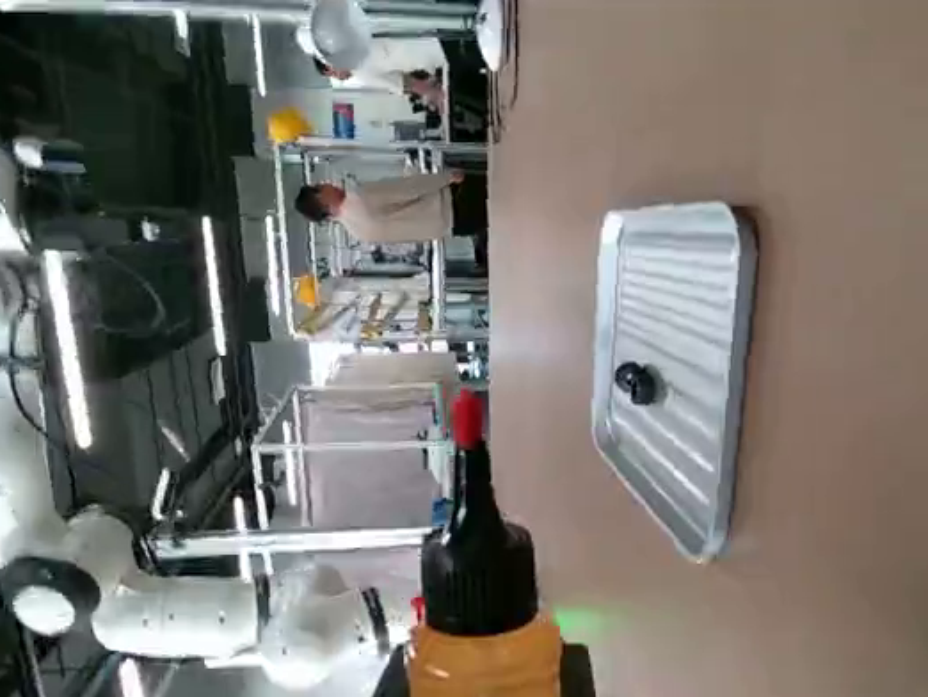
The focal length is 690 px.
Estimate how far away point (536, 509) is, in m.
1.035
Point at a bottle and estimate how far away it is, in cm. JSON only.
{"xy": [482, 662], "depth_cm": 12.5}
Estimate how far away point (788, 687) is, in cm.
32.0
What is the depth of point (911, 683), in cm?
23.7
